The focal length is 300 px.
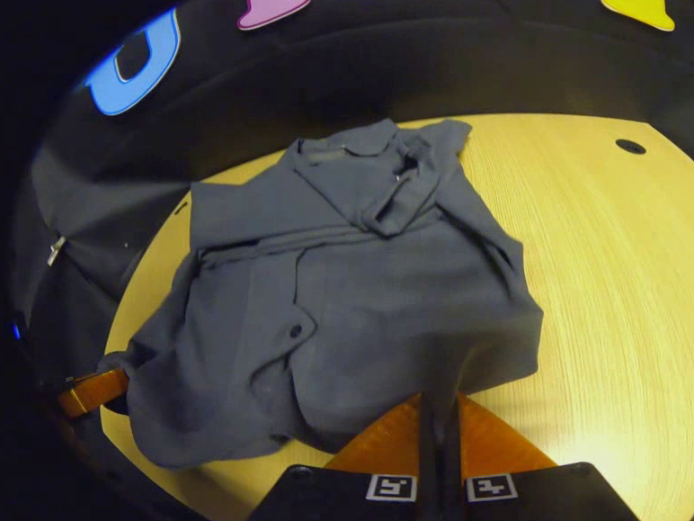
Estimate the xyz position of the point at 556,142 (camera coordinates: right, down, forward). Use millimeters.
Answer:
(297, -215, 316)

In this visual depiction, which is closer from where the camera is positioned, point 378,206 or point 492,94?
point 378,206

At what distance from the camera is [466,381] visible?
0.176m

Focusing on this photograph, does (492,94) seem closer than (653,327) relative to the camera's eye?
No

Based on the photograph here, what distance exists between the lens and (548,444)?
120 millimetres

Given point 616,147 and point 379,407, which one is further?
point 616,147

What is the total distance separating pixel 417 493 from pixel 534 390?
0.497ft

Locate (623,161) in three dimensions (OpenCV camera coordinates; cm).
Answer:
(37.3, -17.8, 24.4)

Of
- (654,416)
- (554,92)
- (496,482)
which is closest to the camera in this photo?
(496,482)

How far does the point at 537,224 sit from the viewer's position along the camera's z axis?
24.0 centimetres

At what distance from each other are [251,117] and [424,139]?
37.9 centimetres

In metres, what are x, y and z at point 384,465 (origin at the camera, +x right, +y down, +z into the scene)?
(0.006, 0.079, 0.076)

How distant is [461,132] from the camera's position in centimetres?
33.8

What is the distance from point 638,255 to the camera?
16.7cm

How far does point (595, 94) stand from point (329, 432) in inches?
26.17

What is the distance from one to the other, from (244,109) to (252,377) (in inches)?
19.86

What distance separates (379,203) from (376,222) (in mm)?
21

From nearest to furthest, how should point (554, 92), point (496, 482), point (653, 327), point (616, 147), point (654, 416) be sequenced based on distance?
1. point (496, 482)
2. point (654, 416)
3. point (653, 327)
4. point (616, 147)
5. point (554, 92)

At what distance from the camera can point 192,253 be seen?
1.186 feet

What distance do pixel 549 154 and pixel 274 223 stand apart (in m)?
0.381

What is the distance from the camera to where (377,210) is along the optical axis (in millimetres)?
270

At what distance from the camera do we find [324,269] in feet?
0.969

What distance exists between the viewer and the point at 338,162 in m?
0.429
